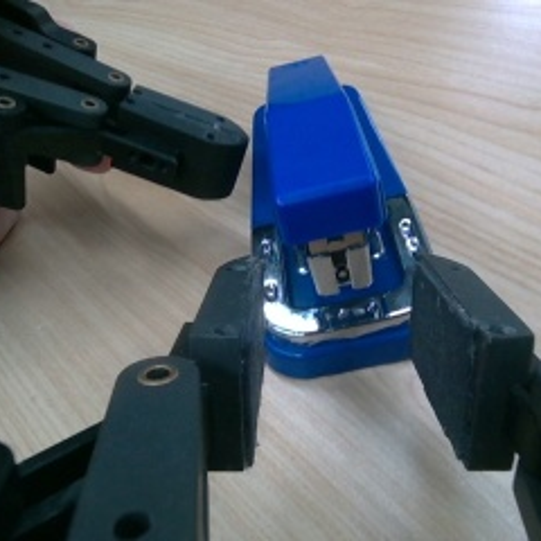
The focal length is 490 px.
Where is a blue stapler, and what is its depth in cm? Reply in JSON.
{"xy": [339, 242], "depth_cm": 11.2}
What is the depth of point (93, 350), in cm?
16.7
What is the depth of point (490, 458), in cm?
7.3
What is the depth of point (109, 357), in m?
0.163
